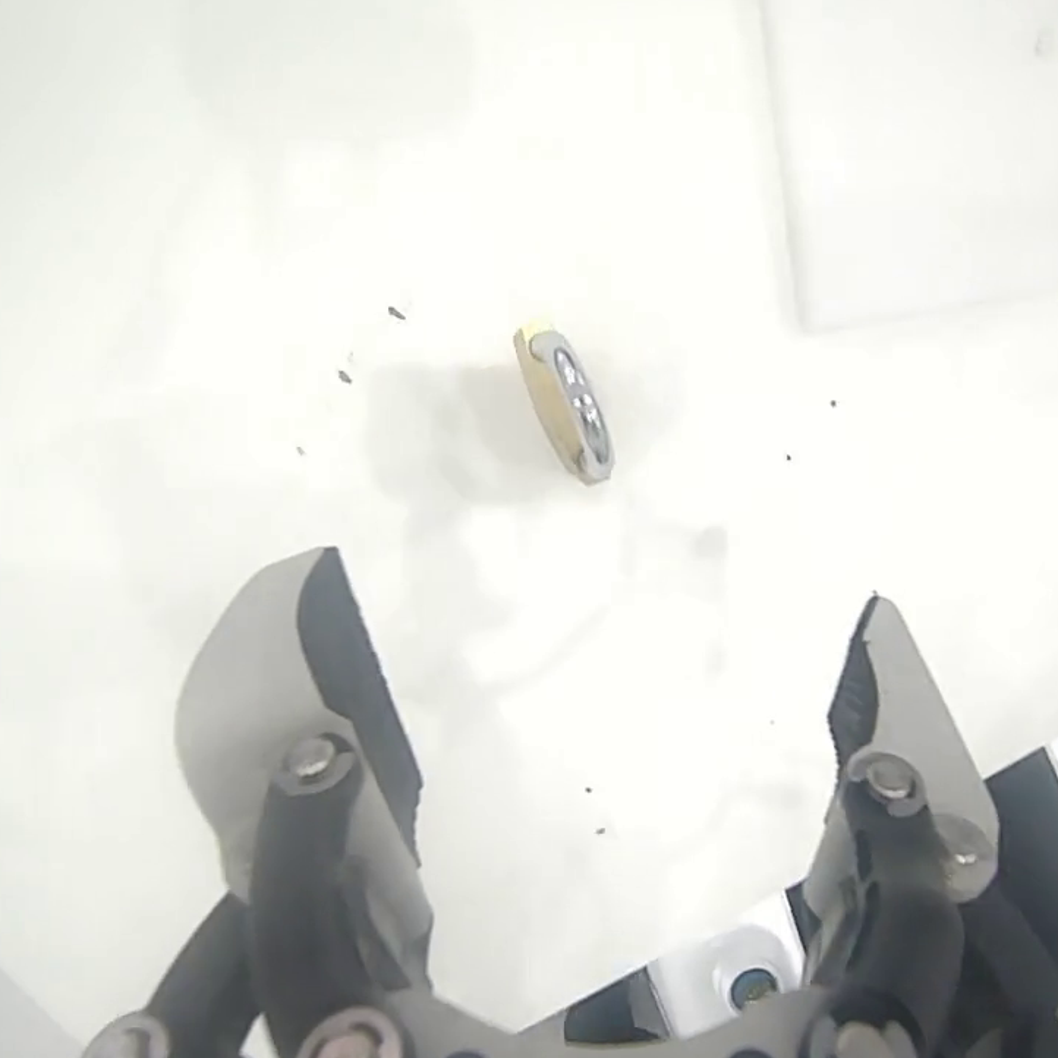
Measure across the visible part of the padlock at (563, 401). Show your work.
Real span ≈ 4.4 cm
Edge pixels: (533, 326), (597, 482)
Span in the image = √((597 - 533)² + (482 - 326)²) = 169 px
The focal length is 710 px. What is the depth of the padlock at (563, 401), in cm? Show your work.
Depth = focal length × real span / span in the image = 710 × 4.4 / 169 = 18.5 cm
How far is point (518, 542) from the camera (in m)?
0.226
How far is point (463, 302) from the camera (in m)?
0.202
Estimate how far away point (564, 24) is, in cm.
18.7
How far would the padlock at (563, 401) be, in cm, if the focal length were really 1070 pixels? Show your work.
Depth = focal length × real span / span in the image = 1070 × 4.4 / 169 = 27.9 cm
